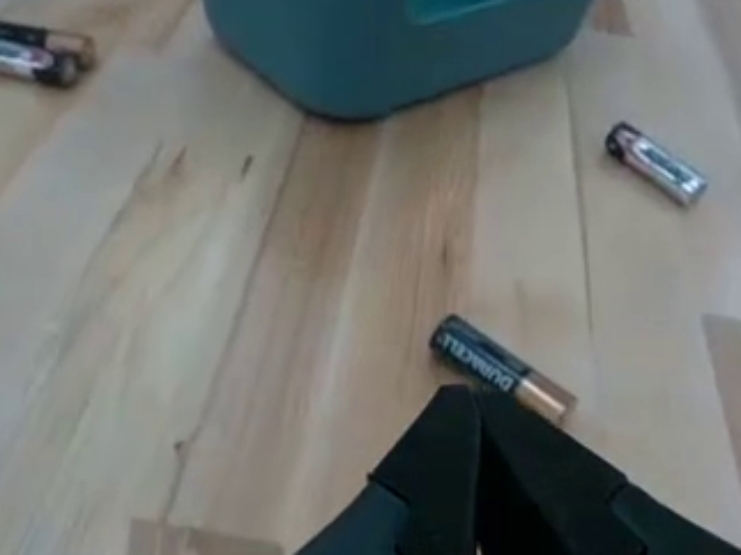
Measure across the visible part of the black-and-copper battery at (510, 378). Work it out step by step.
Real size: about 4.7 cm
Edges: (438, 329), (563, 415)
Apparent size = sqrt((563 - 438)^2 + (415 - 329)^2) = 152 px
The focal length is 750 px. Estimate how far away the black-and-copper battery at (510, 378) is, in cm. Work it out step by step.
Distance from the camera = focal length * real size / apparent size = 750 * 4.7 / 152 = 23.2 cm
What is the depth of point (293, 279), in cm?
25.7
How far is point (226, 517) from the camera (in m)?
0.19
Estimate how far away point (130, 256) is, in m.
0.25
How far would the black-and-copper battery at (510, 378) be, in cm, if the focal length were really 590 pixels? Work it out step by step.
Distance from the camera = focal length * real size / apparent size = 590 * 4.7 / 152 = 18.2 cm
